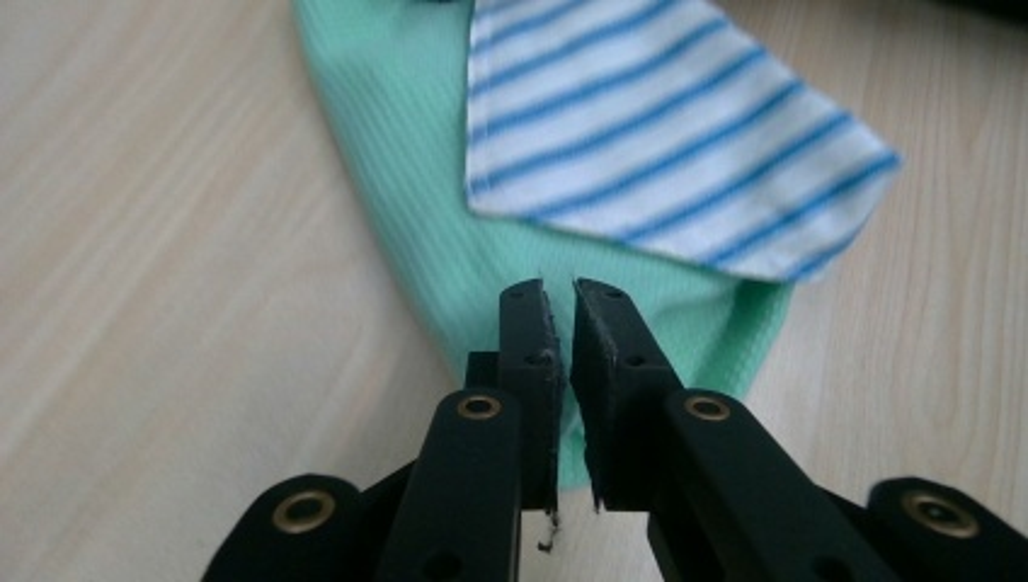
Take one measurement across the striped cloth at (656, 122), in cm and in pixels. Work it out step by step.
Physical span: about 13.3 cm
Endpoints: (469, 78), (891, 179)
Span in pixels = sqrt((891 - 469)^2 + (179 - 78)^2) = 434 px
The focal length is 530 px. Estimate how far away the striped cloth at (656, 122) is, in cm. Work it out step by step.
Distance = focal length * physical span / span in pixels = 530 * 13.3 / 434 = 16.2 cm
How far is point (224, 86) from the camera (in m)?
0.165
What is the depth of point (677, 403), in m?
0.072
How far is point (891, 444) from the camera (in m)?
0.144
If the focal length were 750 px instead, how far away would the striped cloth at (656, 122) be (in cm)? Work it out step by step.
Distance = focal length * physical span / span in pixels = 750 * 13.3 / 434 = 23.0 cm
